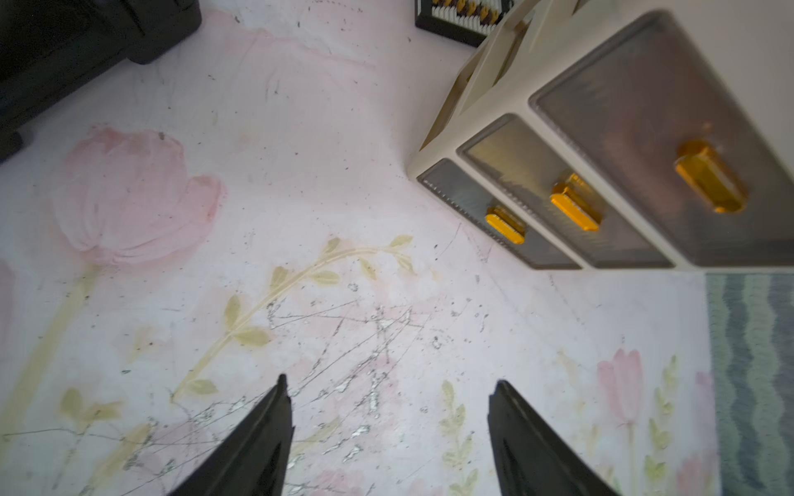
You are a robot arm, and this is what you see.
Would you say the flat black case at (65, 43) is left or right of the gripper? In this image, the flat black case at (65, 43) sits on the gripper's left.
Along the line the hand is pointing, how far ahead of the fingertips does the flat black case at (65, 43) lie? The approach depth from the fingertips to the flat black case at (65, 43) is about 16.2 cm.
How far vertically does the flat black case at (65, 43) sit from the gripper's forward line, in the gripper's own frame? The up/down move of the end effector in its own frame that lines it up with the flat black case at (65, 43) is 11.5 cm up.
